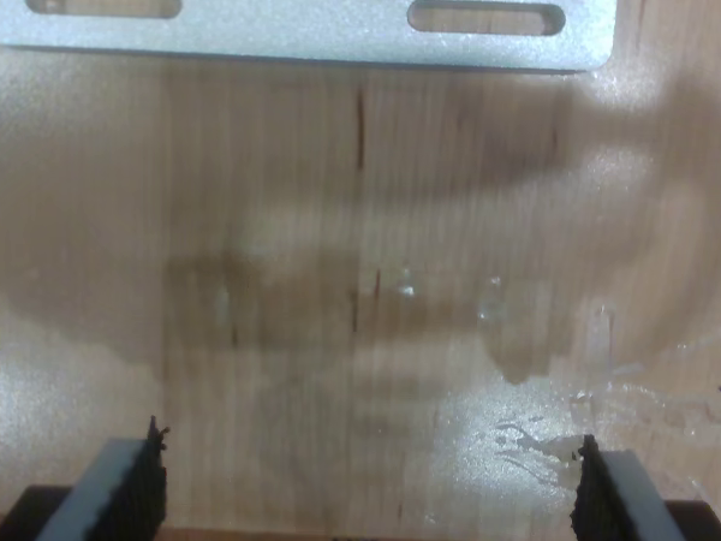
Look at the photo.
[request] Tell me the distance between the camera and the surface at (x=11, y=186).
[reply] 16.0 cm
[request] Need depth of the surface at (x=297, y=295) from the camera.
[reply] 16.4 cm
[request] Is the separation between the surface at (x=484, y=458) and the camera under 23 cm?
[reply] Yes
